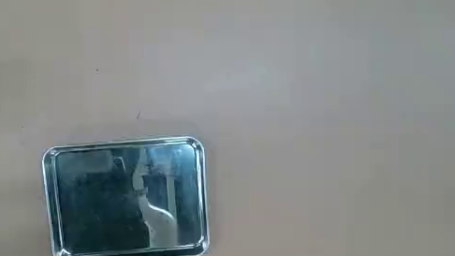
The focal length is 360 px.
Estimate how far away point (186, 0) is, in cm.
58.2
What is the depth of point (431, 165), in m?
0.623
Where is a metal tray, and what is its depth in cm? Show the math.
Position in the image: (126, 199)
Edges: (47, 206), (206, 195)
Size in the image = sqrt((206 - 47)^2 + (206 - 195)^2) = 159 px
Real size: about 27.0 cm
Depth = focal length * real size / size in the image = 360 * 27.0 / 159 = 61.1 cm
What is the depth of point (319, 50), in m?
0.596
